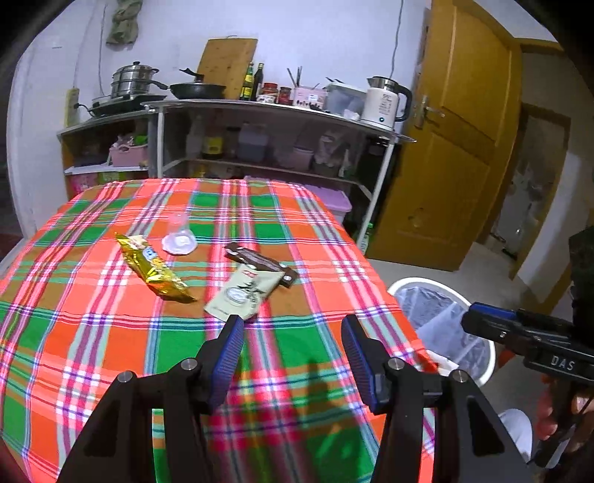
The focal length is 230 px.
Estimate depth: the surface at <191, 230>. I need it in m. Approx. 0.306 m.
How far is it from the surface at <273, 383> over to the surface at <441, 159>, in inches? Approx. 50.5 in.
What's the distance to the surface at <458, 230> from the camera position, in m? Approx. 1.206 m.
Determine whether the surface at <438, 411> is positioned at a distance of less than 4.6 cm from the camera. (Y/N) N.
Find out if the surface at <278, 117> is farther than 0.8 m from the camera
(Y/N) Y.
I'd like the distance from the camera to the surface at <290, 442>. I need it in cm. Approx. 12.2 cm.
